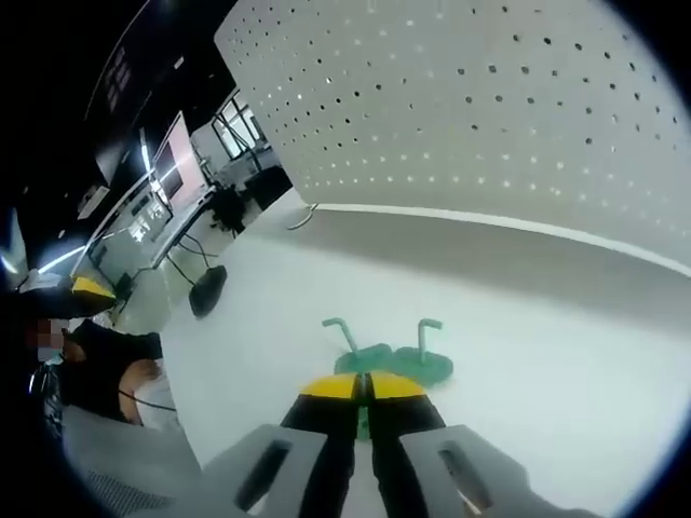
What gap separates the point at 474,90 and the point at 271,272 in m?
0.31

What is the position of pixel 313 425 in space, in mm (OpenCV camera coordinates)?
(-16, 54, 62)

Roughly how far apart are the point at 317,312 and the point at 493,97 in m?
0.24

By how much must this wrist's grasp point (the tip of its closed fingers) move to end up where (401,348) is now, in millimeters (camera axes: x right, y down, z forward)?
(19, 6, 31)

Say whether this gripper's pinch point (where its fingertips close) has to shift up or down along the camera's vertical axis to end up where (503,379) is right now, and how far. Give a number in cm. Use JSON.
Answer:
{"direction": "down", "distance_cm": 1.8}

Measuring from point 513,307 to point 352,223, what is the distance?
8.60 inches

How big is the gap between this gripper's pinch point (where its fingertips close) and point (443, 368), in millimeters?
46

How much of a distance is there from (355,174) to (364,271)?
0.407ft

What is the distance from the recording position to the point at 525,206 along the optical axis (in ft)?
0.55

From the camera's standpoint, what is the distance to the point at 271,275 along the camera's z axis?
11.40 inches

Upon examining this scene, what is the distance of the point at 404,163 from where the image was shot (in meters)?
0.22

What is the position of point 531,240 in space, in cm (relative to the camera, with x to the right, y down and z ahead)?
(16.3, -2.3, 17.2)

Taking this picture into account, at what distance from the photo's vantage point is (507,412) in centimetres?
9.5

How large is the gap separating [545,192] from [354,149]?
204 millimetres

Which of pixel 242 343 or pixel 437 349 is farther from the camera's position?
pixel 242 343

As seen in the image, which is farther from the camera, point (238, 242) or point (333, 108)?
point (238, 242)

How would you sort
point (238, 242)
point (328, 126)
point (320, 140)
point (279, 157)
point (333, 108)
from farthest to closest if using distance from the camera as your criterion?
point (238, 242)
point (279, 157)
point (320, 140)
point (328, 126)
point (333, 108)

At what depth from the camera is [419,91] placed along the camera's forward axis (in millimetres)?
146

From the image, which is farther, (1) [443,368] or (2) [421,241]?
(2) [421,241]

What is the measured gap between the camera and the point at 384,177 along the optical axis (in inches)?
9.70

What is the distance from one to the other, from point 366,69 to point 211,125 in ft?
22.47

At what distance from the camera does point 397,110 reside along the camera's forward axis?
6.78 inches

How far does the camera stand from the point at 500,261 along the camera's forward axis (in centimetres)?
17.3

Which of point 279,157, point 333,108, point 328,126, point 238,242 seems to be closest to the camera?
point 333,108

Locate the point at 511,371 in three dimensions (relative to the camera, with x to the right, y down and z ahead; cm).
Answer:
(9.8, 6.9, 11.2)

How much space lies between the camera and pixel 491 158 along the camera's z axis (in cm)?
15.7

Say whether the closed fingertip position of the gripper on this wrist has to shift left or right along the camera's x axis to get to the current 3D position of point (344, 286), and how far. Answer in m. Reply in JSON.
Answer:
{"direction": "left", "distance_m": 0.026}
